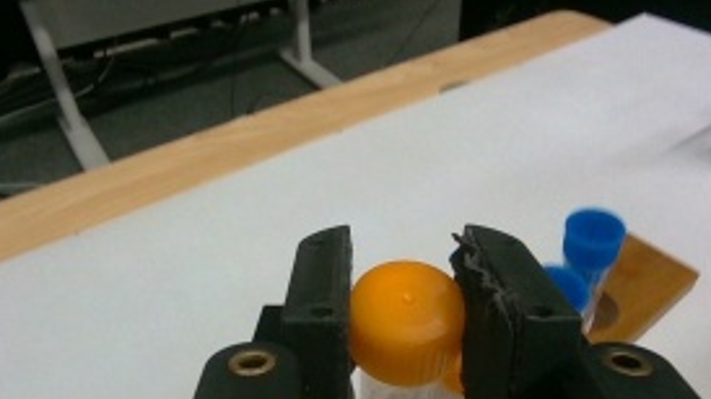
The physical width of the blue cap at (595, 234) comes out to 16 millimetres.
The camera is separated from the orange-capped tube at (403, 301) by 88 millimetres.
